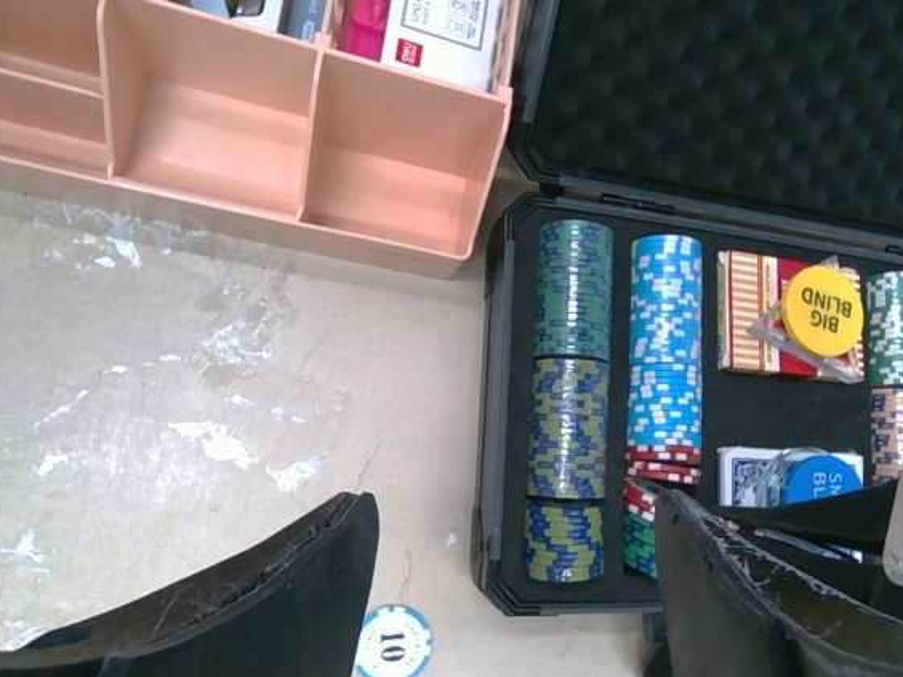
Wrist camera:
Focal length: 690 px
**Identify whether the case near column 820, row 128 is left or right of the gripper in the image.**
Hmm, right.

**if the hand moves 10 cm straight ahead, does it still fall short of the yellow Big Blind disc**
yes

**What's the along-axis gap between the gripper tips and the case near column 820, row 128, in centimeters?**
I'd say 28.8 cm.

**Relative to my fingertips, how far to the side is the yellow Big Blind disc, in centimeters?**
From here, 15.6 cm right.

